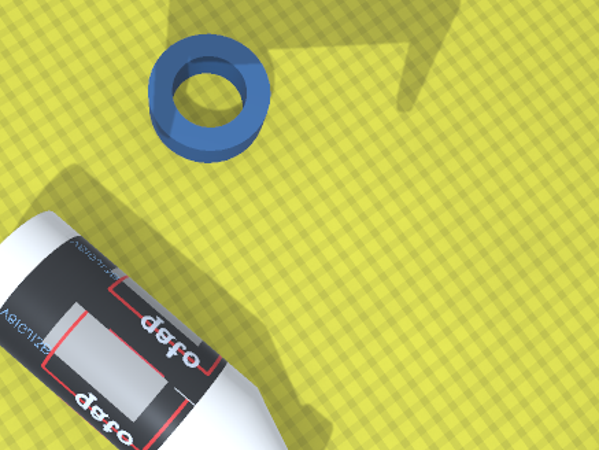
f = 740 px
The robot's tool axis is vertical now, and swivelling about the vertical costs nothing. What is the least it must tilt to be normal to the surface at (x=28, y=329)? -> 31°
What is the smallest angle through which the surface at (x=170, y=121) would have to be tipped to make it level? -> 0°
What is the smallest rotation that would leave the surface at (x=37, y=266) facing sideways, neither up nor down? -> 77°
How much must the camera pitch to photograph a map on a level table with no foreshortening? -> 15°
